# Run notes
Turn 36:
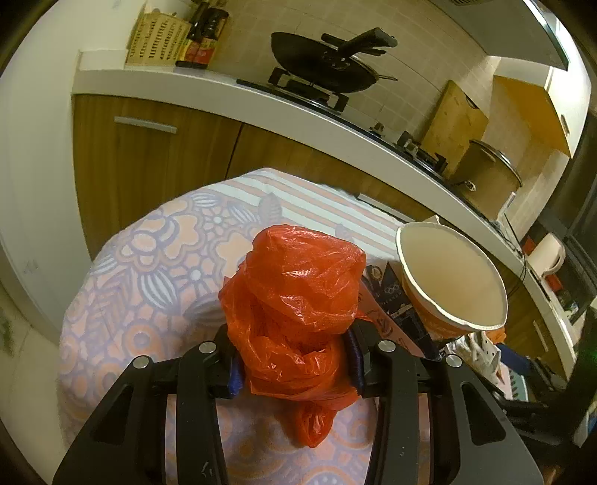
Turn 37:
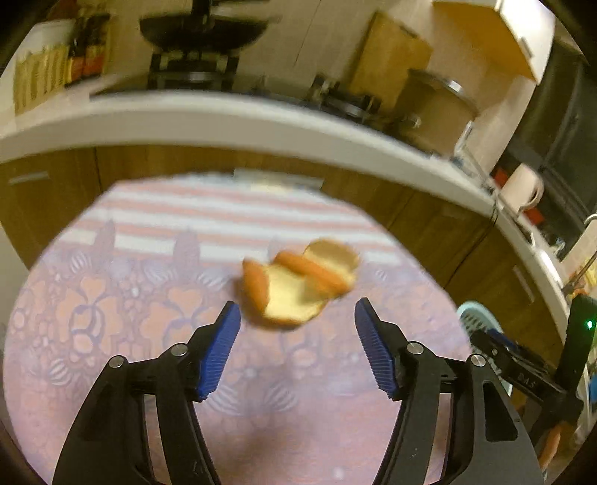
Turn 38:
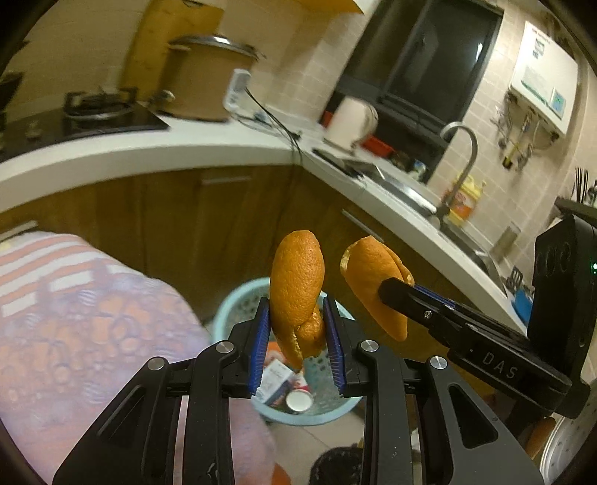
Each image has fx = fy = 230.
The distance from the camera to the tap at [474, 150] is 0.619 m.
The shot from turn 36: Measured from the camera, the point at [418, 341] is 0.129 m away.
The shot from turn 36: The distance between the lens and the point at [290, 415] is 0.111 m.
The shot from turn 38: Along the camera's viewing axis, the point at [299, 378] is 0.434 m out.
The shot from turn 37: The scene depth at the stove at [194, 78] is 0.336 m.
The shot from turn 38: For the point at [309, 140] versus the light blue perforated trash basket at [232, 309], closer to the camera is the light blue perforated trash basket at [232, 309].
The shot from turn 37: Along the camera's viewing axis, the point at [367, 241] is 0.316 m out.
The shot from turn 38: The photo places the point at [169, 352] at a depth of 0.199 m.
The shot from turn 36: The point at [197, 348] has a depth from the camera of 0.073 m.
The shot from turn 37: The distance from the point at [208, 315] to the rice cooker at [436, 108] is 0.702 m.
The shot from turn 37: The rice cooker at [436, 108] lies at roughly 0.468 m from the camera.
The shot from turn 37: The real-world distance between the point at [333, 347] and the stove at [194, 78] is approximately 0.518 m.
